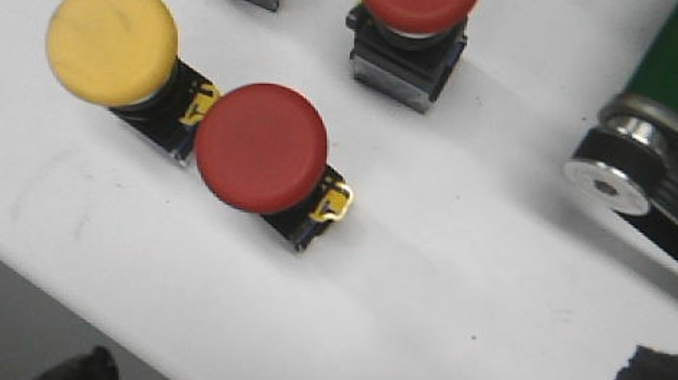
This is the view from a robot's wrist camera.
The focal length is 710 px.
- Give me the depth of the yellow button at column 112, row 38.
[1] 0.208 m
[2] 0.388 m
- [1]
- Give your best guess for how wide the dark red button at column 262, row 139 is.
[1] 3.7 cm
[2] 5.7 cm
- [1]
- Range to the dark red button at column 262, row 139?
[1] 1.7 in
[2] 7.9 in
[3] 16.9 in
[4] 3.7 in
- [2]
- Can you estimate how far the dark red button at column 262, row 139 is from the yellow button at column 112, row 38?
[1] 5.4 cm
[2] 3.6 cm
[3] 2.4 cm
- [1]
